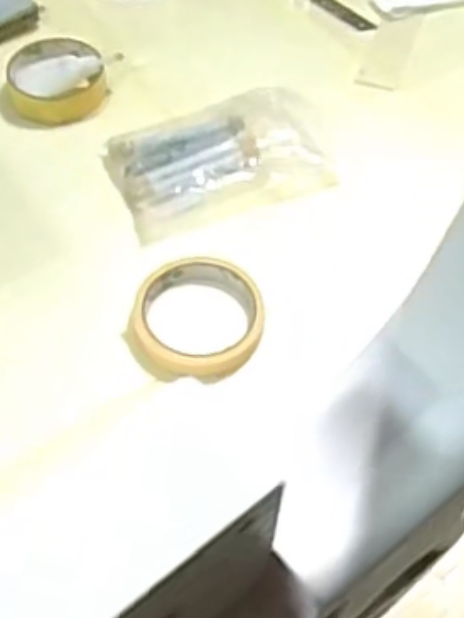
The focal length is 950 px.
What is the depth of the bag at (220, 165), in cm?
73.9
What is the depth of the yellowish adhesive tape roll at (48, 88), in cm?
78.7
